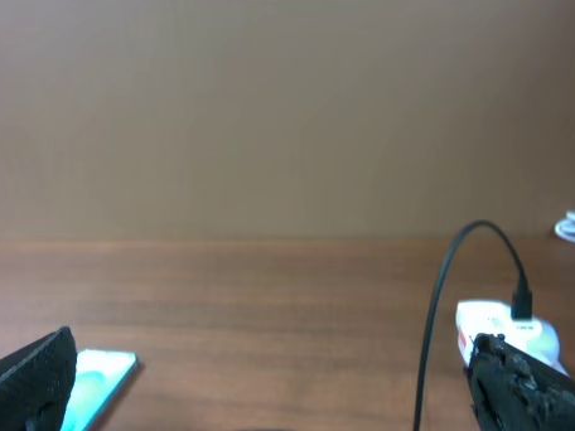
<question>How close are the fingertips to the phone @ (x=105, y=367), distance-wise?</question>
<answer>358 millimeters</answer>
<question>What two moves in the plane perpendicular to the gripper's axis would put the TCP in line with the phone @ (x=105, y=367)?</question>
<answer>left 163 millimeters / down 235 millimeters</answer>
